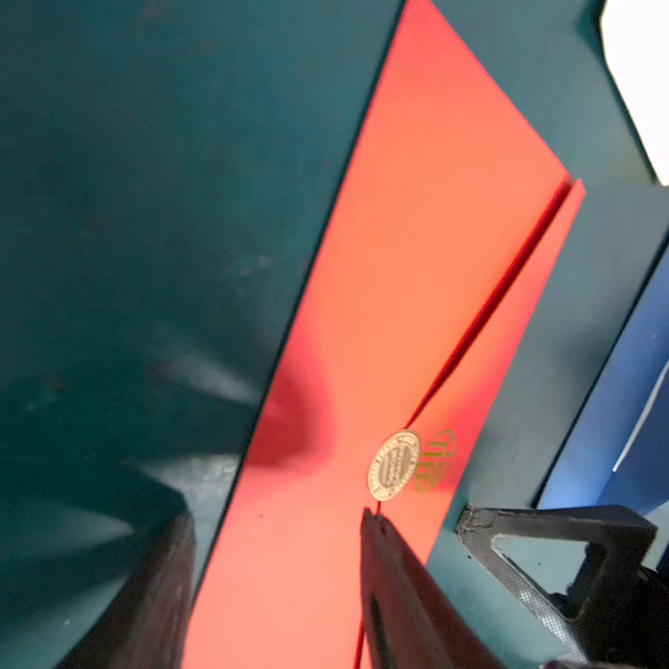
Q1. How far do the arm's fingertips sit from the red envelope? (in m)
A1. 0.102

